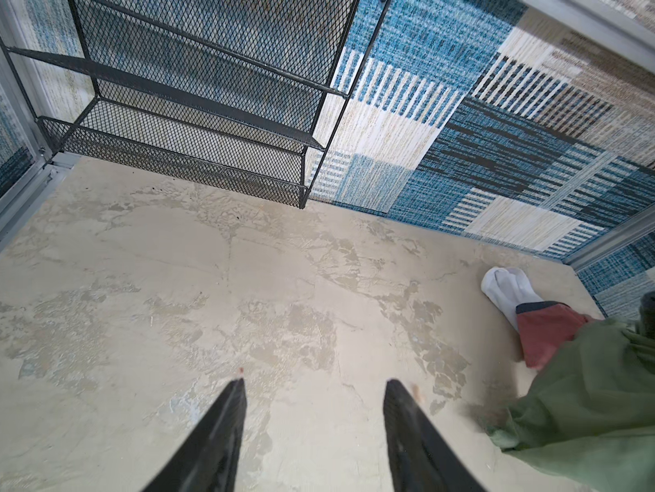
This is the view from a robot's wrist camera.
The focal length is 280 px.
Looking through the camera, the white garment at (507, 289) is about 56.2 cm away.
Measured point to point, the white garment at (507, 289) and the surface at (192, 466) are 63.0 cm apart.
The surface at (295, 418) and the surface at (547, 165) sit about 62.3 cm from each other.
